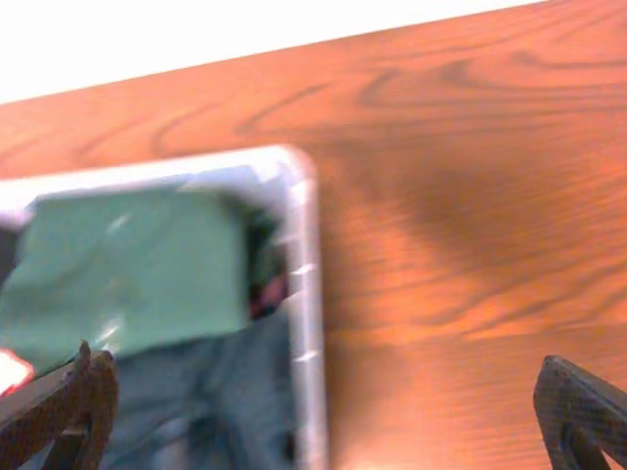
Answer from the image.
Q: Who's closer to the camera, pixel (585, 247) or pixel (12, 381)?
A: Pixel (12, 381)
Q: Need to know the nearer one: pixel (416, 127) or pixel (251, 233).
A: Pixel (251, 233)
Q: What's the camera's distance to pixel (426, 323) in centimeters?
A: ~36.3 centimeters
